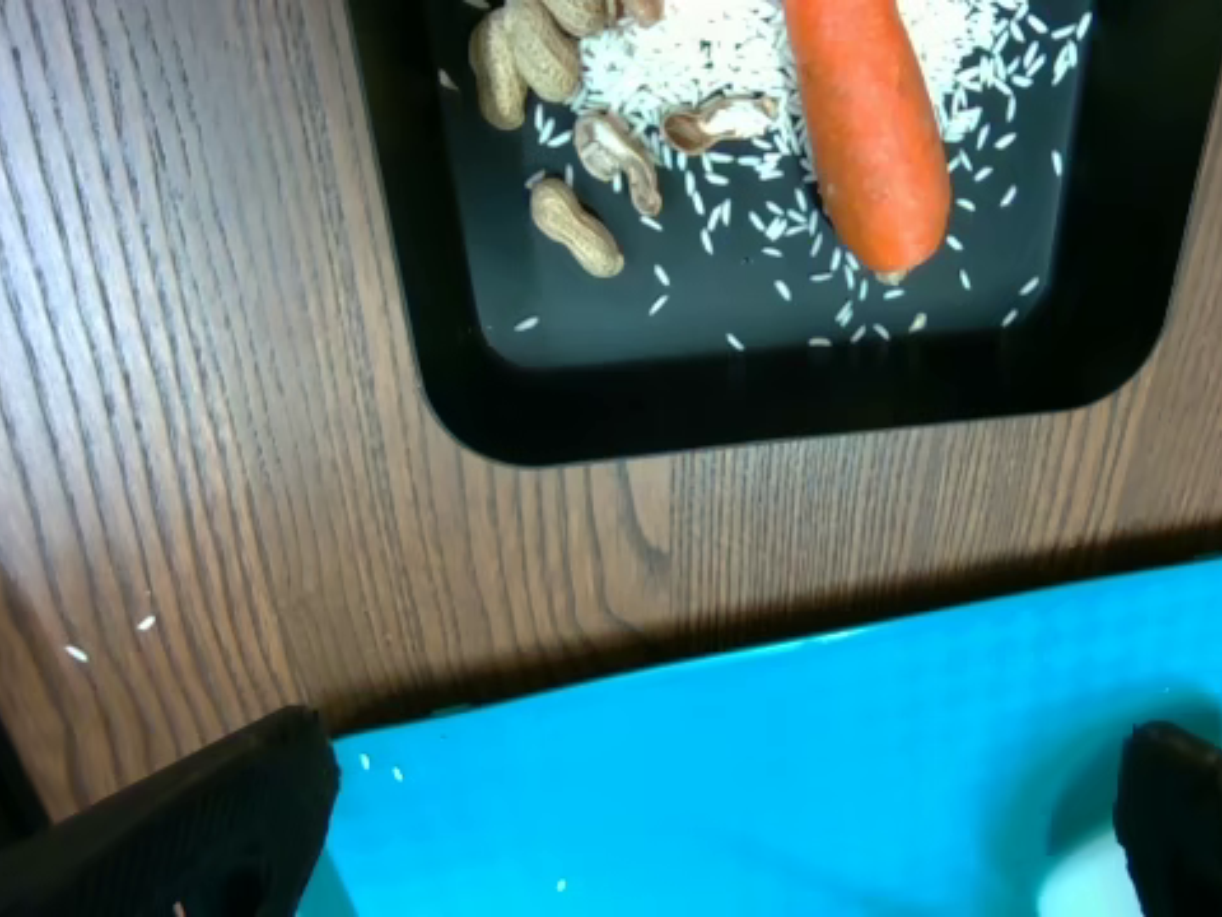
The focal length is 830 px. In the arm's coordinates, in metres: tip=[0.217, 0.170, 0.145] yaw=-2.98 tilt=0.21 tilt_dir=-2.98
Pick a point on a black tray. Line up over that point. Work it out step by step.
Black tray: pixel (632, 385)
Spot straight below the gripper: (611, 347)
Offset right in the image ~ 0.004 m
Offset up in the image ~ -0.010 m
Image right, in the arm's axes = (cos(yaw), sin(yaw)) = (cos(-2.98), sin(-2.98)) = (-0.987, -0.161)
Image up, in the arm's axes = (-sin(yaw), cos(yaw)) = (0.161, -0.987)
Move = offset right * image right + offset up * image up = 0.004 * (-0.987, -0.161) + (-0.010) * (0.161, -0.987) = (-0.006, 0.009) m
Goal = tip + move = (0.217, 0.170) + (-0.006, 0.009) = (0.211, 0.179) m
Length of the move = sqrt((-0.006)**2 + 0.009**2) = 0.011 m
Lined up before the move (within 0.02 m)? 0.011 < 0.02, so yes
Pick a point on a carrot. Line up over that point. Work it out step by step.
Carrot: pixel (869, 110)
Spot straight below the gripper: (611, 347)
Offset right in the image ~ 0.059 m
Offset up in the image ~ 0.061 m
Image right, in the arm's axes = (cos(yaw), sin(yaw)) = (cos(-2.98), sin(-2.98)) = (-0.987, -0.161)
Image up, in the arm's axes = (-sin(yaw), cos(yaw)) = (0.161, -0.987)
Move = offset right * image right + offset up * image up = 0.059 * (-0.987, -0.161) + 0.061 * (0.161, -0.987) = (-0.048, -0.070) m
Goal = tip + move = (0.217, 0.170) + (-0.048, -0.070) = (0.169, 0.100) m
Length of the move = sqrt((-0.048)**2 + (-0.070)**2) = 0.085 m
Lined up before the move (within 0.02 m)? 0.085 >= 0.02, so no
